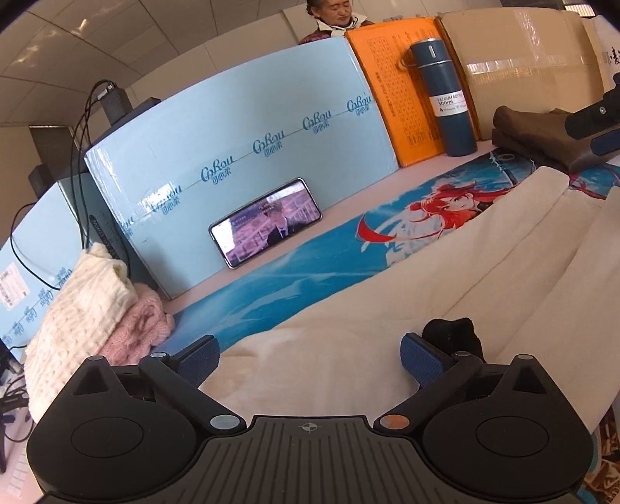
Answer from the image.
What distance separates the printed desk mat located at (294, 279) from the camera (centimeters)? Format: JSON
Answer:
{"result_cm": 30.2}
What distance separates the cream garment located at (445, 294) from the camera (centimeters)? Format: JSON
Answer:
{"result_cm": 18.4}
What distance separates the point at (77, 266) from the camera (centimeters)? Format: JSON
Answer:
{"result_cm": 29.8}
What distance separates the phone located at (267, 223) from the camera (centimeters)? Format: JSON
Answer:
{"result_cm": 41.0}
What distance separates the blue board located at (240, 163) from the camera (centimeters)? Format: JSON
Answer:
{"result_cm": 39.0}
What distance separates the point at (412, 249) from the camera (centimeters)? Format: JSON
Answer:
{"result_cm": 25.8}
